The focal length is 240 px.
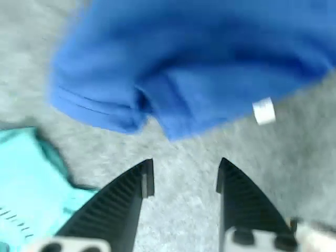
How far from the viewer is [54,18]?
0.531 ft

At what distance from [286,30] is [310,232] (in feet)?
0.634

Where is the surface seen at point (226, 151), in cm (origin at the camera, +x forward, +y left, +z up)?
(20.6, -5.1, -2.1)

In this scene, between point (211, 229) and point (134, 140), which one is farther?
point (211, 229)

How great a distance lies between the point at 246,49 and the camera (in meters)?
0.171

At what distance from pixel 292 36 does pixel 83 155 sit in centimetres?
18.6

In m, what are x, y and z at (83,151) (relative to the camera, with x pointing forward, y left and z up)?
(0.201, 0.071, -0.021)

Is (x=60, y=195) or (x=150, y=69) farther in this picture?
(x=60, y=195)

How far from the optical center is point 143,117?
0.189 metres

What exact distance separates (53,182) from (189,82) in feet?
0.456

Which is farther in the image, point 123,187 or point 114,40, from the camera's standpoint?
point 114,40

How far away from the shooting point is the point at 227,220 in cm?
8.5

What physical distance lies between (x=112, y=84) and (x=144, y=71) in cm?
2.6

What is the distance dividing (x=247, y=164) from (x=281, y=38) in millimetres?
106

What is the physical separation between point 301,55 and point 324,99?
4.5cm

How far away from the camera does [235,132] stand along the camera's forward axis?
199mm

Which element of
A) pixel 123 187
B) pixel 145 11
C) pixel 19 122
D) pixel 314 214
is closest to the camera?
pixel 123 187

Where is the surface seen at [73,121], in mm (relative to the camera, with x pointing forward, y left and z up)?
(190, 75, 5)

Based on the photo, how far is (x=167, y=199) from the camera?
0.736 feet

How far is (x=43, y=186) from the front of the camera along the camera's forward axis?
199 millimetres

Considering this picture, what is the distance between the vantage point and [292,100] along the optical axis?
0.189 metres

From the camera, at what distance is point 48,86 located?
7.06 inches

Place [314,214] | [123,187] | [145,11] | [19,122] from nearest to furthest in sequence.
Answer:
[123,187] → [145,11] → [19,122] → [314,214]
